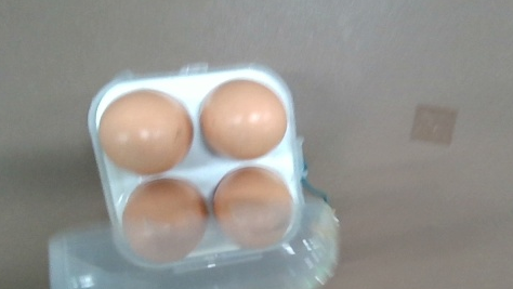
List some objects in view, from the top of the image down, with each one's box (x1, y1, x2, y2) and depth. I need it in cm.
clear plastic egg container: [89, 65, 304, 268]; 20.2 cm
brown egg: [200, 80, 287, 159]; 19.6 cm
brown egg: [98, 90, 193, 174]; 18.9 cm
brown egg: [213, 168, 292, 248]; 20.9 cm
brown egg: [122, 179, 208, 263]; 20.3 cm

